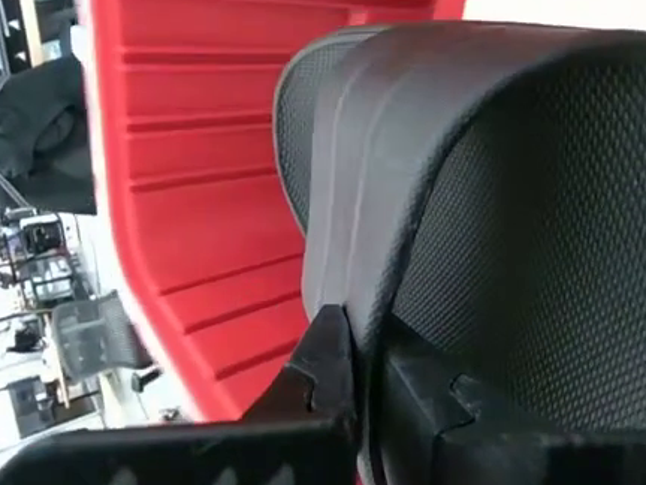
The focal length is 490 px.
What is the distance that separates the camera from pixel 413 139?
8.5cm

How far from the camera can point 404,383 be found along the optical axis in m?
0.072

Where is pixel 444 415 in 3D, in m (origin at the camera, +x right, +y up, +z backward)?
(0.015, -0.022, -0.061)

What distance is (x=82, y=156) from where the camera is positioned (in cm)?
177.1

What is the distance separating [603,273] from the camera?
0.372ft

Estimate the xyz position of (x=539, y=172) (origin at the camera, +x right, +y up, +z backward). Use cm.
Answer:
(5.1, 1.6, -11.4)

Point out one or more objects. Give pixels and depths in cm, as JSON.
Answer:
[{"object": "black slide", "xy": [554, 222], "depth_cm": 11.7}]

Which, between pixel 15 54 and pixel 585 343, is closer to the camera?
pixel 585 343

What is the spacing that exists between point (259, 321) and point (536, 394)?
15.3cm

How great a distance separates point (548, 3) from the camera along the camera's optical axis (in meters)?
0.213

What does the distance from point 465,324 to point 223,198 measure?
0.178m

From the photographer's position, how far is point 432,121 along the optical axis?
0.082 metres

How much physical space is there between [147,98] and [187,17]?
42mm

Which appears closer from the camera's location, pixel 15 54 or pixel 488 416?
pixel 488 416

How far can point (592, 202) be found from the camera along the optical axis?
110mm

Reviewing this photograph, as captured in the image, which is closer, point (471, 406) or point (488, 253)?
point (471, 406)

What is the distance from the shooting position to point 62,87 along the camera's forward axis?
1.716 meters

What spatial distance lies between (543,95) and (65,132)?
1.949 m
